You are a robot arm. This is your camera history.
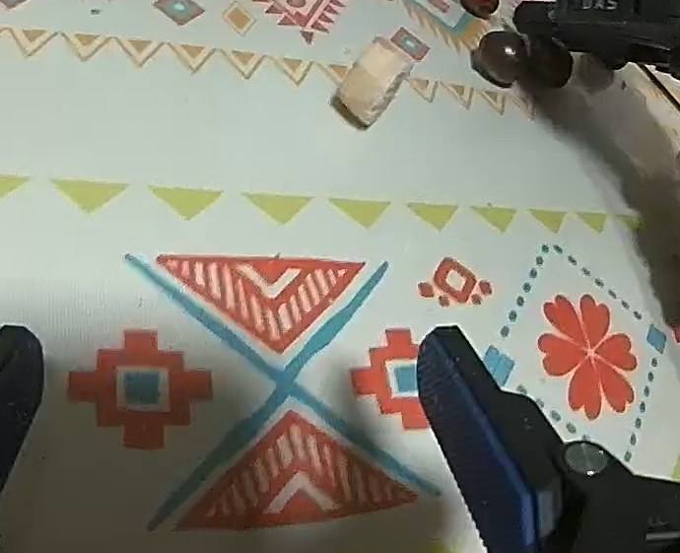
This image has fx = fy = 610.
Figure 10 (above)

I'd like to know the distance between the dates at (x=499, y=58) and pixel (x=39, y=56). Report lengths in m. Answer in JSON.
{"result_m": 0.210}

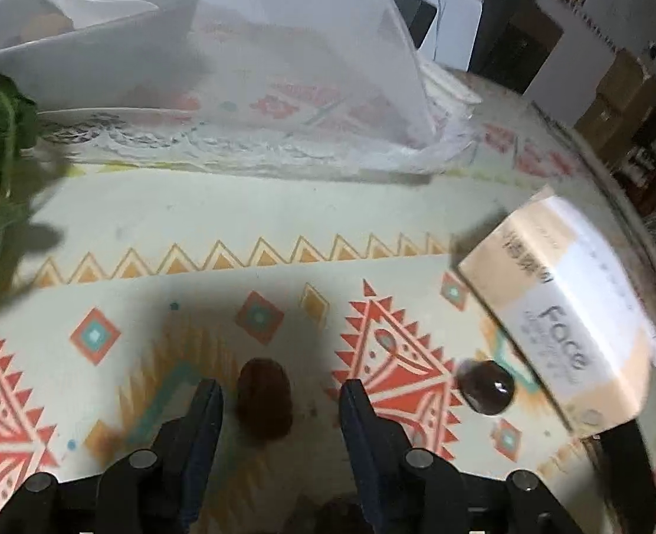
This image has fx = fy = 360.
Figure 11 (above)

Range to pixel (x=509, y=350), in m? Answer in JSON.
{"result_m": 0.192}

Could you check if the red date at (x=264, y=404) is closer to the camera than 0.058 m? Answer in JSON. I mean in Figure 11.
{"result": false}

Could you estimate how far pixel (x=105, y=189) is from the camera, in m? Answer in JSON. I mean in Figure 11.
{"result_m": 0.162}

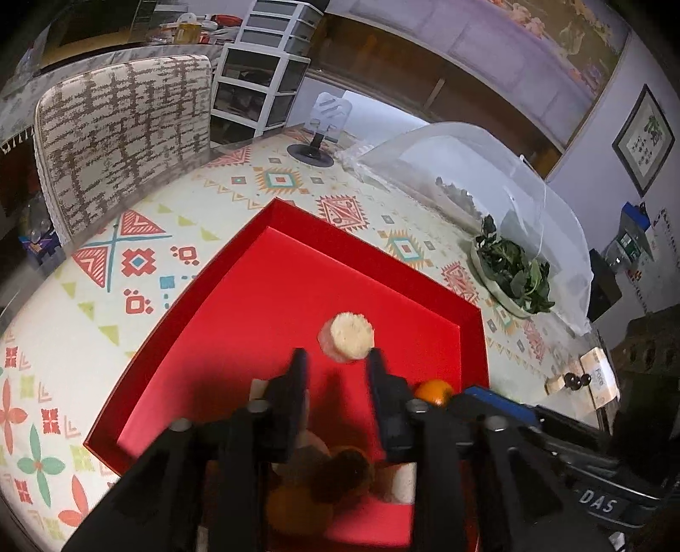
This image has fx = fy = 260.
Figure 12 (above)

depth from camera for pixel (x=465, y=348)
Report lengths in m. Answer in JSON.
{"result_m": 0.235}

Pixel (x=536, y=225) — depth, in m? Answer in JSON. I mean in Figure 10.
{"result_m": 0.245}

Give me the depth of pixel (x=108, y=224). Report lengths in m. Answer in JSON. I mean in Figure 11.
{"result_m": 0.152}

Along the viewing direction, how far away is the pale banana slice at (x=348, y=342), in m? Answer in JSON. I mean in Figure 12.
{"result_m": 0.170}

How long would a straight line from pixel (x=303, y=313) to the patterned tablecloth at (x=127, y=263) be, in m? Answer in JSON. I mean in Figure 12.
{"result_m": 0.151}

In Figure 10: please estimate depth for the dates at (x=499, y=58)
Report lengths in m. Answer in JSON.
{"result_m": 0.275}

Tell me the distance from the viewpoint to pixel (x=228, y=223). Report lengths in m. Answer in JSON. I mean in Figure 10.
{"result_m": 0.186}

